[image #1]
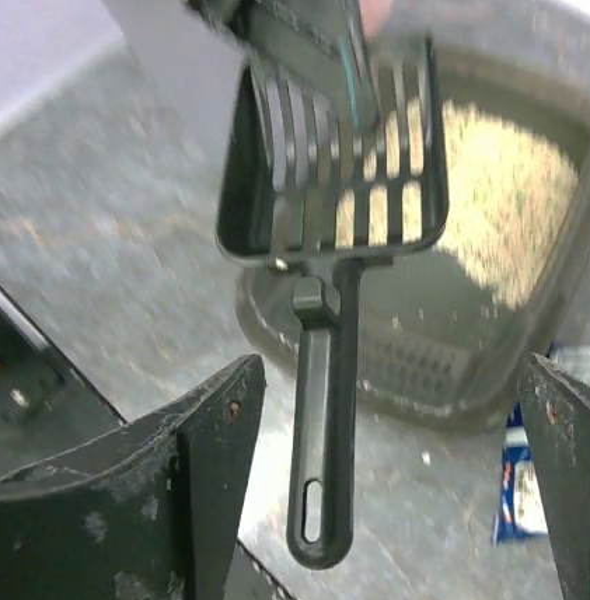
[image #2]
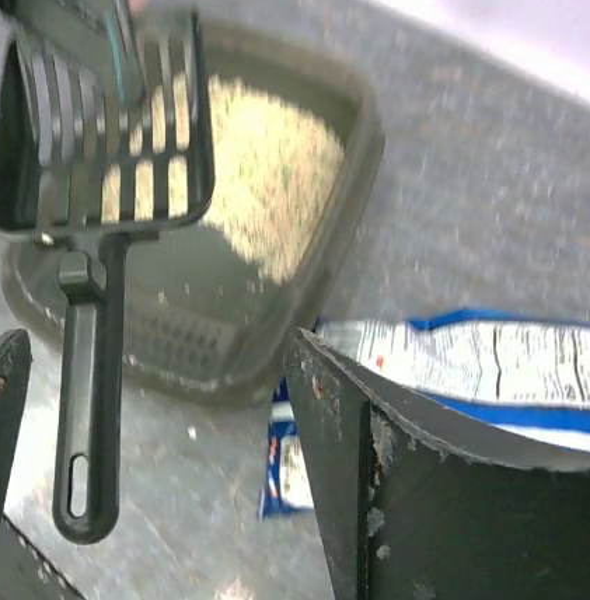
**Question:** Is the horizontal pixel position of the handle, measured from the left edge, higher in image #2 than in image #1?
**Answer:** no

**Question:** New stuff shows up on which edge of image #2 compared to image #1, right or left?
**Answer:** right

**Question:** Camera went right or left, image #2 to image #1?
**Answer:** left

